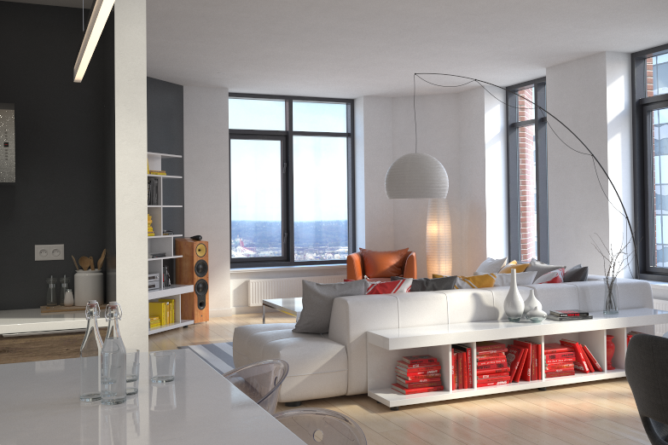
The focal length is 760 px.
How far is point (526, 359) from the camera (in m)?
5.656
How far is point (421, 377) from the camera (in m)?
5.383
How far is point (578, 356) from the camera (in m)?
5.831
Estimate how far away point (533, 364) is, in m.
5.699
